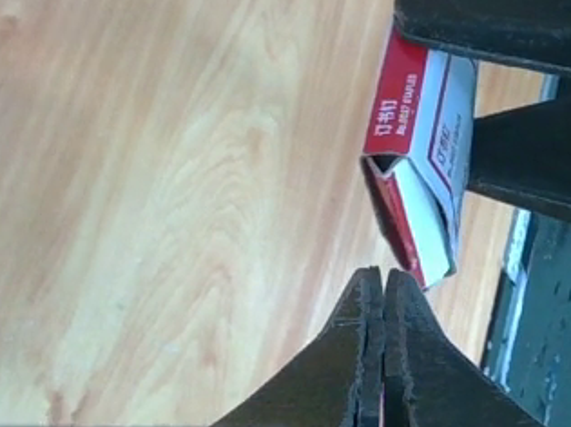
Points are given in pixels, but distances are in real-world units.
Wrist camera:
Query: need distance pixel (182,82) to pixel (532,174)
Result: 12 cm
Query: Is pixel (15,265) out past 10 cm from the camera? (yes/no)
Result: yes
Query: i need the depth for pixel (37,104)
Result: 23 cm
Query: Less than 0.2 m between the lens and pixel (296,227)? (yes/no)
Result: no
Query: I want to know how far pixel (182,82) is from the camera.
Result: 26 cm
